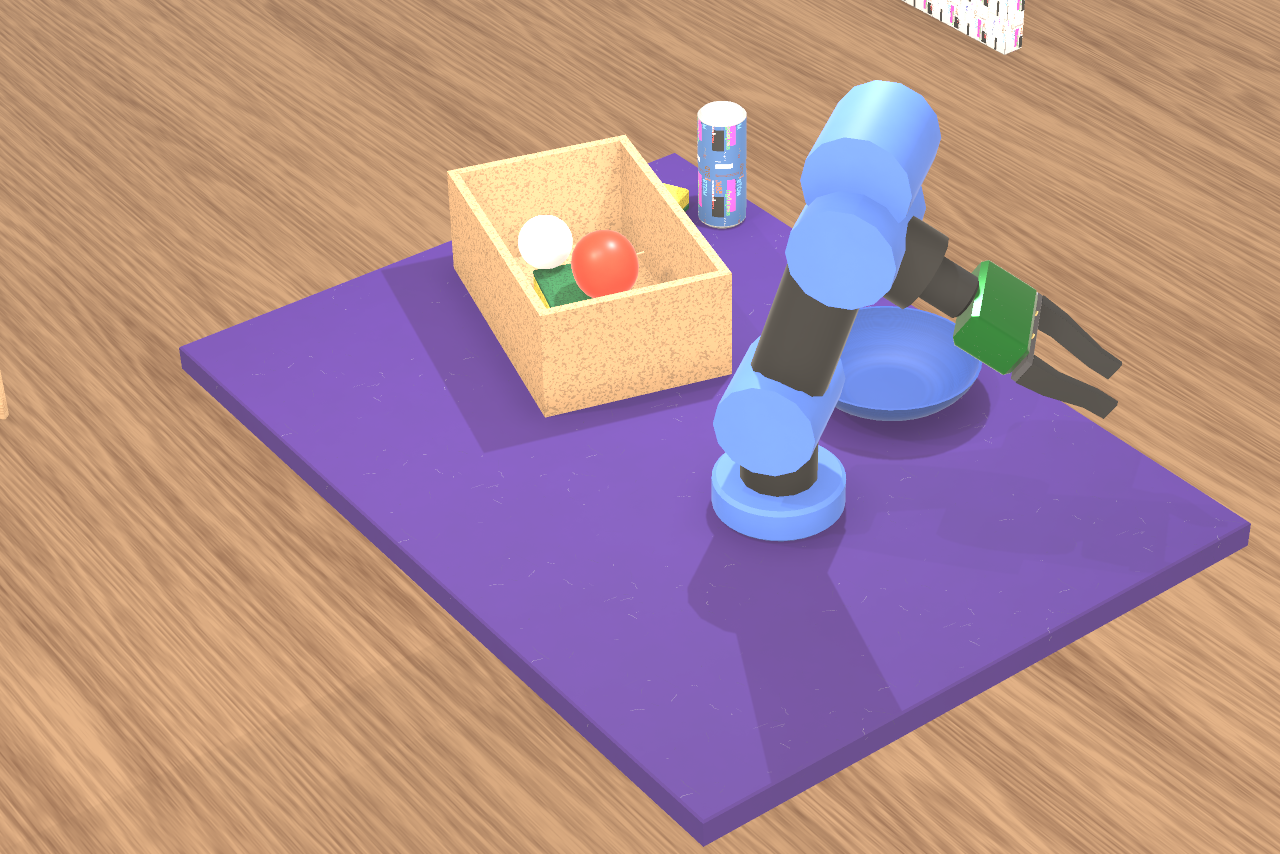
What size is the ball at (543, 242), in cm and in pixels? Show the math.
True size ≈ 5.6 cm
Opposite edges: (518, 242), (572, 242)
Size in the image = 572 - 518 = 54 px
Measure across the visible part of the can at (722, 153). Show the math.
True size ≈ 14.1 cm
Opposite edges: (722, 101), (722, 228)
Size in the image = 228 - 101 = 127 px
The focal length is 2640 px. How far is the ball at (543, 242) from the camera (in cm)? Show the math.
Depth = focal length * true size / size in the image = 2640 * 5.6 / 54 = 273.8 cm
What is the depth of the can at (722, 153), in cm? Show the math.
Depth = focal length * true size / size in the image = 2640 * 14.1 / 127 = 293.1 cm
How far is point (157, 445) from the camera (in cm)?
406.3
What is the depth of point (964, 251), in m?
4.475
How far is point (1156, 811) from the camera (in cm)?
337.3
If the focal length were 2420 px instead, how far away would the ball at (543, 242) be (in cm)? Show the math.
Depth = focal length * true size / size in the image = 2420 * 5.6 / 54 = 251.0 cm
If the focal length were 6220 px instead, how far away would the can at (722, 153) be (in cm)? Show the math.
Depth = focal length * true size / size in the image = 6220 * 14.1 / 127 = 690.6 cm
